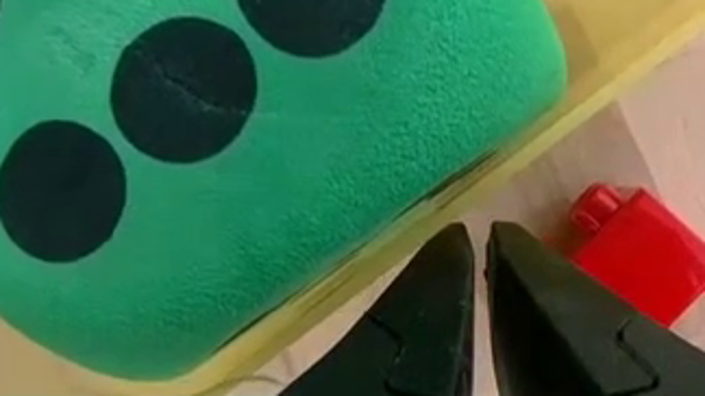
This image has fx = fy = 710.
[request] So how far away from us is the surface at column 233, row 172 in this picture (cm)?
[reply] It's about 8.2 cm away.
[request] So how far away from us is the surface at column 14, row 99 in this picture (cm)?
[reply] It's about 8.6 cm away.
[request] So how far away from us is the surface at column 569, row 392 in this picture (cm)?
[reply] It's about 7.4 cm away.
[request] So how far away from us is the surface at column 399, row 142 in this picture (cm)?
[reply] It's about 8.0 cm away.
[request] So how far away from us is the surface at column 642, row 373 in this picture (cm)?
[reply] It's about 6.3 cm away.
[request] So how far away from us is the surface at column 484, row 48 in this picture (cm)?
[reply] It's about 7.6 cm away.
[request] how far between the surface at column 233, row 172 and the surface at column 14, row 99
Report lengths in cm.
[reply] It comes to 2.8 cm.
[request] Work out how far the surface at column 38, row 307 is from the camera's viewpoint. Report lengths in cm.
[reply] 8.9 cm from the camera.
